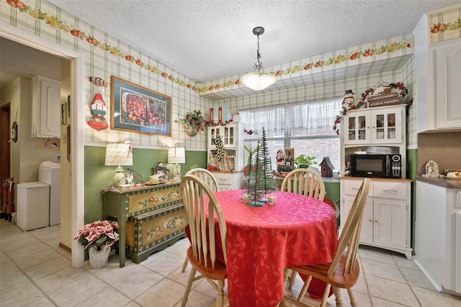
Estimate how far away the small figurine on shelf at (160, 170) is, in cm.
282.2
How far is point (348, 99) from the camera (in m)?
2.748
